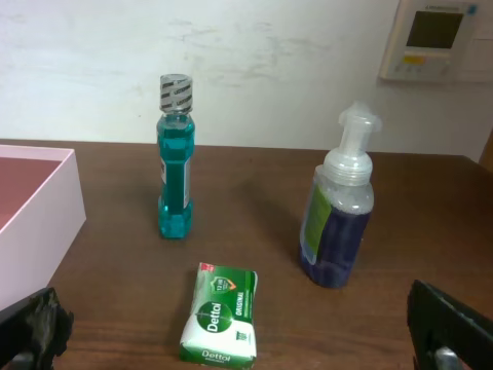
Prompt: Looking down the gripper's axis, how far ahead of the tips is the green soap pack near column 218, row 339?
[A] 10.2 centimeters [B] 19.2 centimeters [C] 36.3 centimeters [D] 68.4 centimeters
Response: [A] 10.2 centimeters

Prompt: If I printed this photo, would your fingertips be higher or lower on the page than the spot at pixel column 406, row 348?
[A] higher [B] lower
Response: [A] higher

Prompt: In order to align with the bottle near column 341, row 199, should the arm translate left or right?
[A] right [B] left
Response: [A] right

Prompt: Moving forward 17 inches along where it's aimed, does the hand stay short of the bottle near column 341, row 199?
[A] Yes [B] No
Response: [B] No

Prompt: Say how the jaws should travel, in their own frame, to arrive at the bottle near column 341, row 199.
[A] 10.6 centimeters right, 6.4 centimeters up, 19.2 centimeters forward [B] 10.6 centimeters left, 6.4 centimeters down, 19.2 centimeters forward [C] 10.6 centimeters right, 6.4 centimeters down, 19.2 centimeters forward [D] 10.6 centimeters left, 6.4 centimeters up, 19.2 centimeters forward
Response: [C] 10.6 centimeters right, 6.4 centimeters down, 19.2 centimeters forward

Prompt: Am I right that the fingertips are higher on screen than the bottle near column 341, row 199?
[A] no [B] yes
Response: [A] no

